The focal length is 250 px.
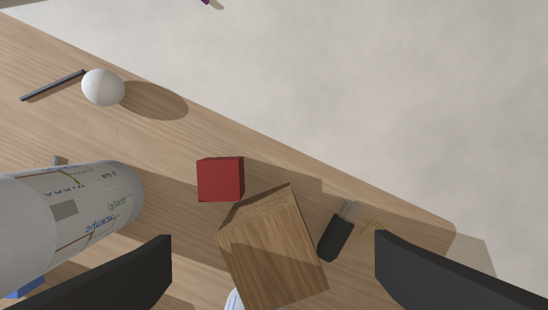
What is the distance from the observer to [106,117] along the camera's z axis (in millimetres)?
199

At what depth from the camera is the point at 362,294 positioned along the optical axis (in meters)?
0.209

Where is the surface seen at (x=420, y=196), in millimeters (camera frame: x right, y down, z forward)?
(117, 33, 203)

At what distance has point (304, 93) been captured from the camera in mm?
198

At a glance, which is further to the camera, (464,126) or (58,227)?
(464,126)

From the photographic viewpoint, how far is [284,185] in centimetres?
19.8

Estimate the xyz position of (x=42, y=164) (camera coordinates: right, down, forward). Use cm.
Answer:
(-18.5, 0.7, 20.2)

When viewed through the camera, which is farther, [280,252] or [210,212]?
[210,212]

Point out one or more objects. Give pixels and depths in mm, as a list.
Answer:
- hex key [369,225]: 202 mm
- ball [103,87]: 174 mm
- plug [338,231]: 191 mm
- block [270,250]: 137 mm
- bottle [61,215]: 126 mm
- cube [220,179]: 173 mm

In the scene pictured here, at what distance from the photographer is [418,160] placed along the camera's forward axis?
20.1cm

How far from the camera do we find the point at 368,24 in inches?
7.63

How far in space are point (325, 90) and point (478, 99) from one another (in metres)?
0.120

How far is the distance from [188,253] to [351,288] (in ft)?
0.450

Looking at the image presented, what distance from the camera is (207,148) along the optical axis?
20.1 centimetres

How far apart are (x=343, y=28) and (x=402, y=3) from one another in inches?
1.90

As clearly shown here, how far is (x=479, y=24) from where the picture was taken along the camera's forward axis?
19.3 cm

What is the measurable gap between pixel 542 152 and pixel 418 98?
10.8 cm

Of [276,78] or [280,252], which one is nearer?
[280,252]
